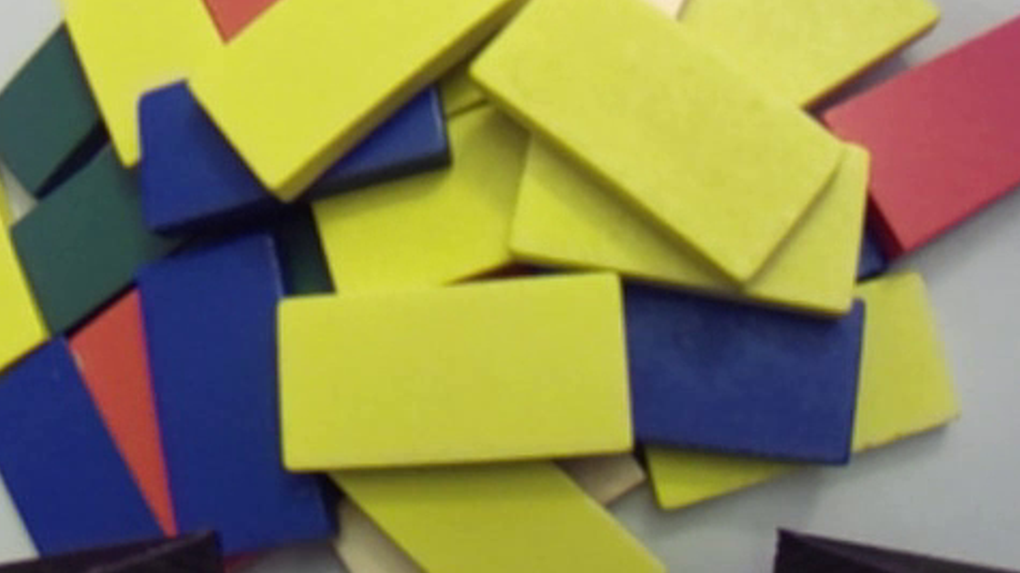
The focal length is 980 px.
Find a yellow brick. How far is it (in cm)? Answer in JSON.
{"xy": [471, 372], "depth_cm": 11.5}
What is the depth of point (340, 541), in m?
0.13
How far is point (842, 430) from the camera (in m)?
0.11
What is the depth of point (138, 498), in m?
0.13
